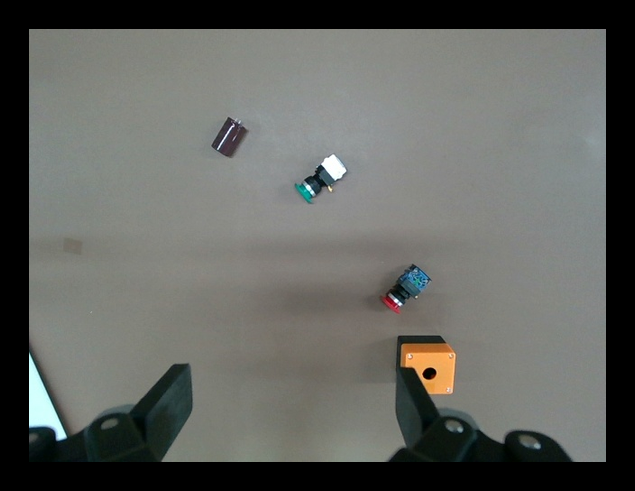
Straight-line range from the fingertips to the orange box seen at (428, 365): 43 cm.
